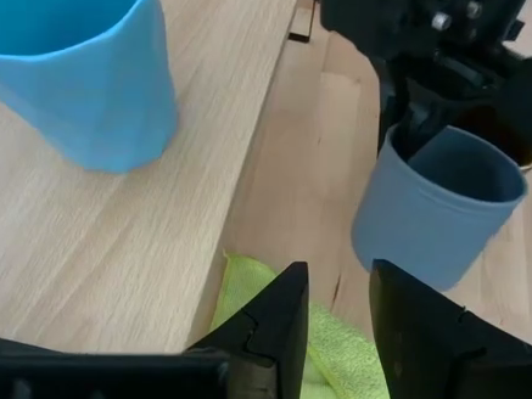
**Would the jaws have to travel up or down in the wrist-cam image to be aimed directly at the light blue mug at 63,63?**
Up

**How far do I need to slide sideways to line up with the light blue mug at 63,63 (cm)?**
9.9 cm left

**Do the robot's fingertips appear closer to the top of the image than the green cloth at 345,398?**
Yes

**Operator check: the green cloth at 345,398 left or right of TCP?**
Right

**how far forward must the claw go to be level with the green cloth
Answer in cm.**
About 13.4 cm

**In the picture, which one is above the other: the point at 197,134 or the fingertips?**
The point at 197,134

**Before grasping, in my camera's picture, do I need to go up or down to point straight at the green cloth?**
Down

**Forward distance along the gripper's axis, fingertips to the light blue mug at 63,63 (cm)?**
About 5.9 cm

